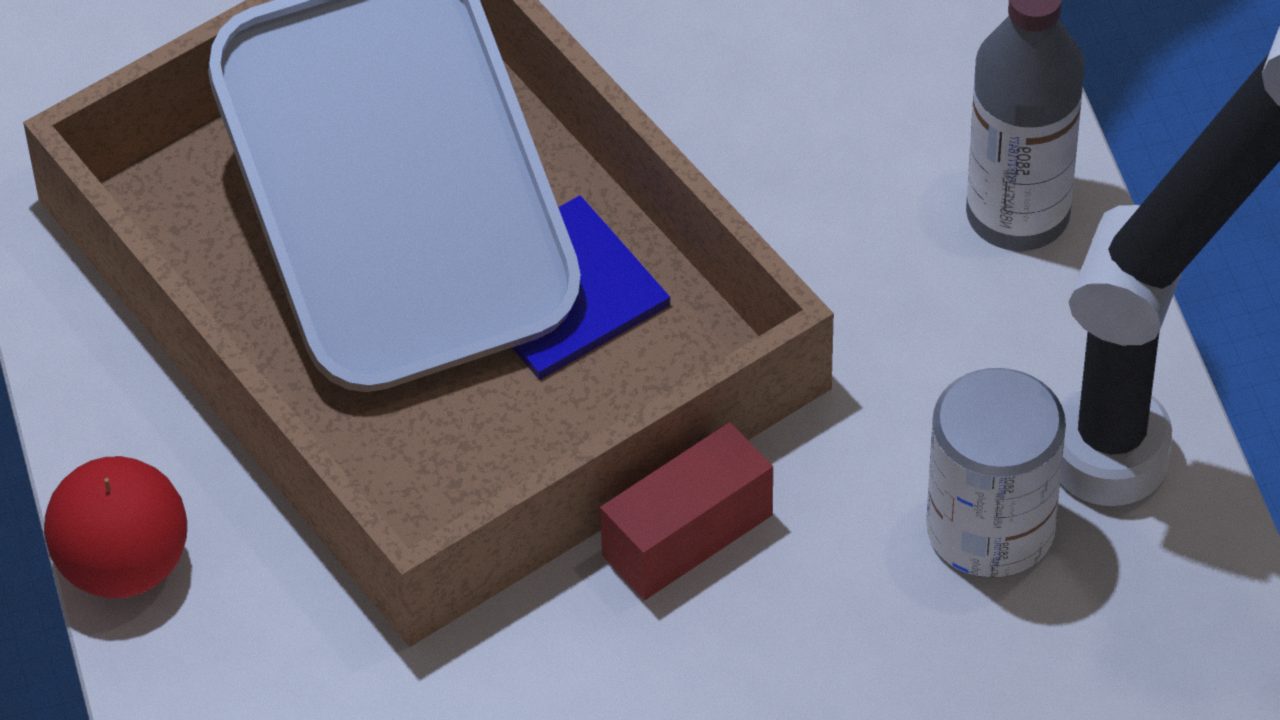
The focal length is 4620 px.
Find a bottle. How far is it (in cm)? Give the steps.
Position in the image: (1024, 128)
Endpoints: (972, 120), (1078, 128)
Size in the image = sqrt((1078 - 972)^2 + (128 - 120)^2) = 106 px
Actual size: about 6.2 cm
Depth = focal length * actual size / size in the image = 4620 * 6.2 / 106 = 270.2 cm
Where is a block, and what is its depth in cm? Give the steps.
Position in the image: (687, 511)
Endpoints: (609, 562), (765, 458)
Size in the image = sqrt((765 - 609)^2 + (562 - 458)^2) = 187 px
Actual size: about 10.7 cm
Depth = focal length * actual size / size in the image = 4620 * 10.7 / 187 = 264.4 cm
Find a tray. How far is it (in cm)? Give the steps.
Position in the image: (393, 183)
Endpoints: (260, 222), (526, 125)
Size in the image = sqrt((526 - 260)^2 + (222 - 125)^2) = 283 px
Actual size: about 16.9 cm
Depth = focal length * actual size / size in the image = 4620 * 16.9 / 283 = 275.9 cm
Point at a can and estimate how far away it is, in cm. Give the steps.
Position in the image: (995, 472)
Endpoints: (929, 468), (1060, 477)
Size in the image = sqrt((1060 - 929)^2 + (477 - 468)^2) = 131 px
Actual size: about 7.3 cm
Depth = focal length * actual size / size in the image = 4620 * 7.3 / 131 = 257.5 cm
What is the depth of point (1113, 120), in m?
3.75
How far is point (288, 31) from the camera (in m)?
2.75
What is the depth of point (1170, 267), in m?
2.49
